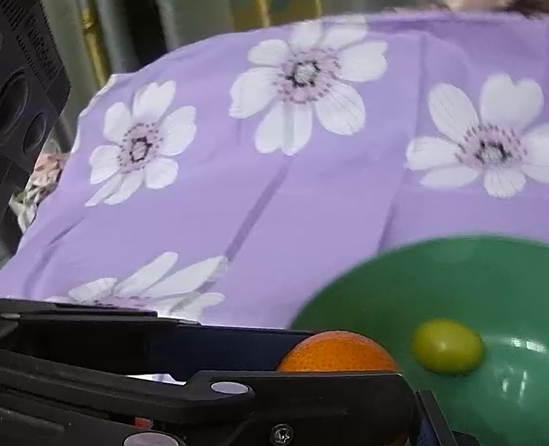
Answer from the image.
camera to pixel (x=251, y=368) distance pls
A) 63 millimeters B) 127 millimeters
B)

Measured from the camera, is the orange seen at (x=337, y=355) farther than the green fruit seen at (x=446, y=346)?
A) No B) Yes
A)

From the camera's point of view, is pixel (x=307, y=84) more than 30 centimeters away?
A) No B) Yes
B)

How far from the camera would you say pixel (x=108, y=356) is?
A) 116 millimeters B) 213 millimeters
A)

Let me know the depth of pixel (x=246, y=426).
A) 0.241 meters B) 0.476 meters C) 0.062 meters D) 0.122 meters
C)

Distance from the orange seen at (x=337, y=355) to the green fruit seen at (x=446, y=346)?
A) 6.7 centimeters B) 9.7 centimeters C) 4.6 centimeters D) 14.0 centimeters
D)

